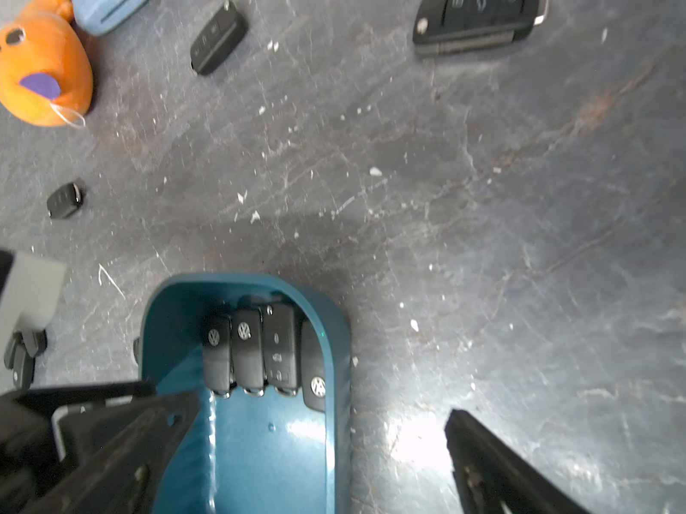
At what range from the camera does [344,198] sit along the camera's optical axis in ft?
0.732

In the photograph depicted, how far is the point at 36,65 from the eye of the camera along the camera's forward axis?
0.911 ft

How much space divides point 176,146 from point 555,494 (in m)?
0.355

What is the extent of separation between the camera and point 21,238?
0.428 metres

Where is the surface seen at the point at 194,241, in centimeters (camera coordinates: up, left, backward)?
(1.5, 15.3, -27.9)

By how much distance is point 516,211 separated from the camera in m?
0.185

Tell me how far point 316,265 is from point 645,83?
0.208m

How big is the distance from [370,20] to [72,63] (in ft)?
1.152

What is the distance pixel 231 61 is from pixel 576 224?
29.8 cm

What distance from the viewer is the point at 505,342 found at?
7.29 inches

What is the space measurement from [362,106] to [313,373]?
0.618ft

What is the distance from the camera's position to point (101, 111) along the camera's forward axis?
1.132 feet

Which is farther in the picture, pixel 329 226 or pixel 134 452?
pixel 329 226

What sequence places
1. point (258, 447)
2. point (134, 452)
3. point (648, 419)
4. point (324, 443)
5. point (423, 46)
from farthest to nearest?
point (258, 447) > point (324, 443) > point (423, 46) > point (648, 419) > point (134, 452)

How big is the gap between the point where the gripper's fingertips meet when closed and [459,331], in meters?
0.129

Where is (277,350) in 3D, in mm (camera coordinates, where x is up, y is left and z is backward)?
(-67, 52, -218)

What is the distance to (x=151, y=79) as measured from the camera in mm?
310

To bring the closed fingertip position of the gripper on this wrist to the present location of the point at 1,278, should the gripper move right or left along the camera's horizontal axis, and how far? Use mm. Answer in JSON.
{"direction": "left", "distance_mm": 134}

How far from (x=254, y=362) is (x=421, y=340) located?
0.129 m

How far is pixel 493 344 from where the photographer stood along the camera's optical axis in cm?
18.7

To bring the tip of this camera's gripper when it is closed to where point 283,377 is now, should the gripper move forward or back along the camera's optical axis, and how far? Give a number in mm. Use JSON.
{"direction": "forward", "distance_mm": 122}

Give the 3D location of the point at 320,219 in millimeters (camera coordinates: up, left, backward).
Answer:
(28, 19, -230)

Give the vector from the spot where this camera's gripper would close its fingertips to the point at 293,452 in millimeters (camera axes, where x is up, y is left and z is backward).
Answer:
(-97, 31, -136)

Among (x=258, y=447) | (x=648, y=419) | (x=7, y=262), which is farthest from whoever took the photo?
(x=258, y=447)

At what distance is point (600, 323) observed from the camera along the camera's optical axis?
171 millimetres

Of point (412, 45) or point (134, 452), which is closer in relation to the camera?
point (134, 452)

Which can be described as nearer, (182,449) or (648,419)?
(648,419)
